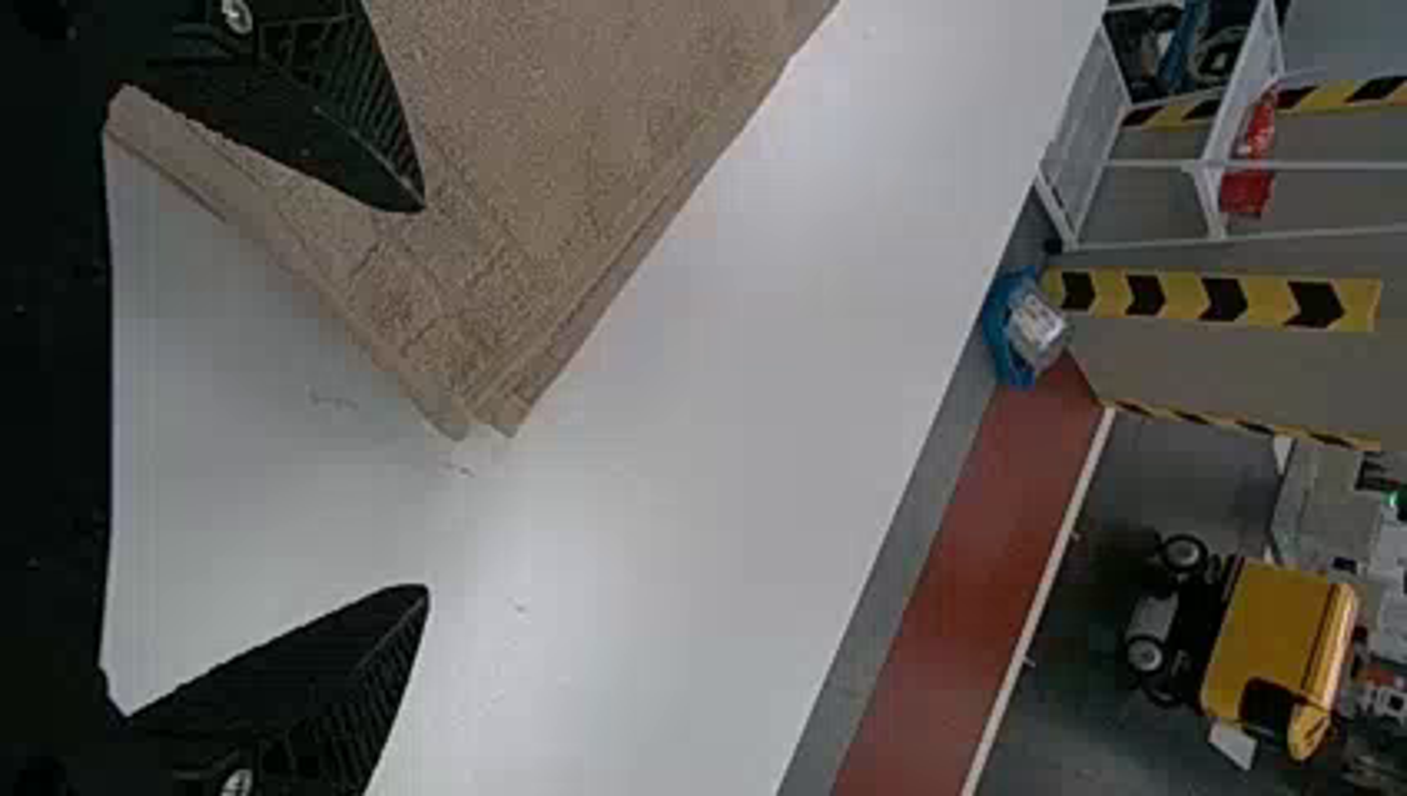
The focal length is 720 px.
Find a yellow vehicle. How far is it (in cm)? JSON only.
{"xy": [1239, 641], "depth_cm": 312.8}
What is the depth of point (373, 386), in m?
0.23
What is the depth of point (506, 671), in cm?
28.3
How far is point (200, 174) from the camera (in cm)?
19.0
